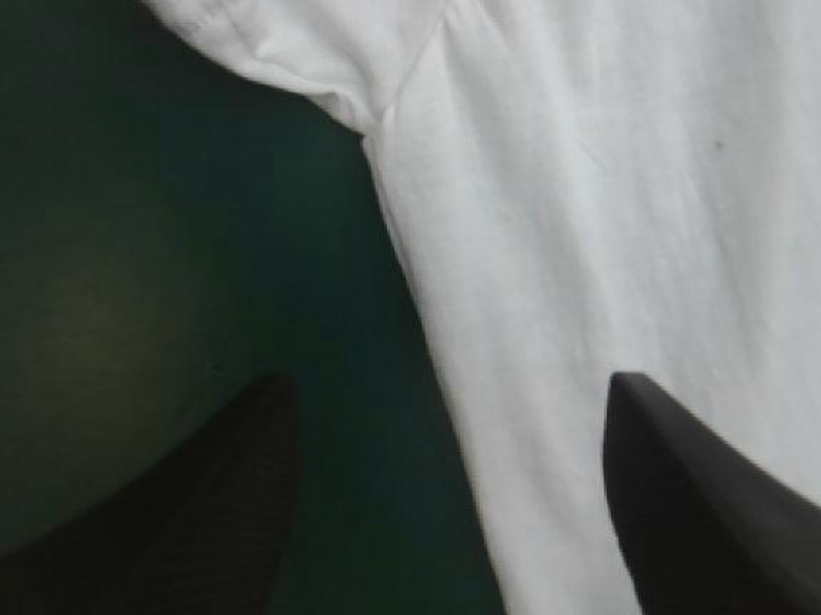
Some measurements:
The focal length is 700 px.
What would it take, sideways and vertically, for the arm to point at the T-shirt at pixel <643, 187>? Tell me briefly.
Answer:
Slide 2.0 inches right and 0.7 inches up.
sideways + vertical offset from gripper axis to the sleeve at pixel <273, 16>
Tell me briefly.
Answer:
Move 1.7 inches left and 2.4 inches up.
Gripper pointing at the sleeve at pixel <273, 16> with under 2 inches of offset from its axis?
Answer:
No.
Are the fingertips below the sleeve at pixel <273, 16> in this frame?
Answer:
Yes.
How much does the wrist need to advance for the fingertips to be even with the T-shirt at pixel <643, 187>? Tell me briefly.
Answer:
That'd be 3.1 inches.
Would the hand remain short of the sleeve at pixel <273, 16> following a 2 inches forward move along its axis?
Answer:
Yes.
